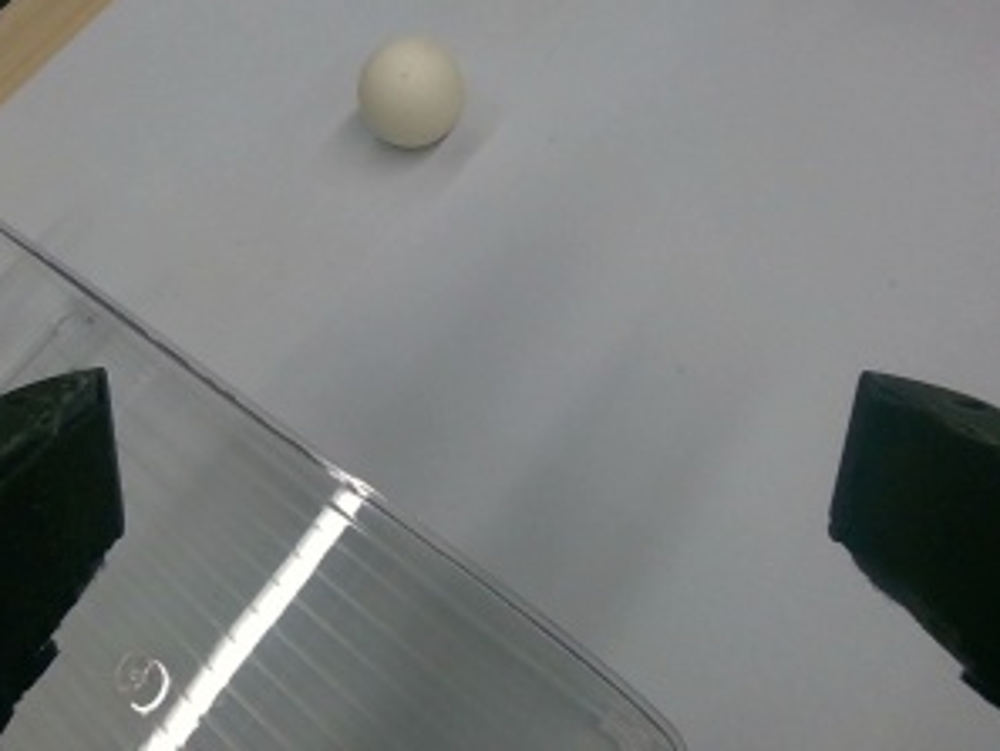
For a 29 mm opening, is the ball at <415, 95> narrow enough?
Nope

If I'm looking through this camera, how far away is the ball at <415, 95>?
Looks like 26.6 cm.

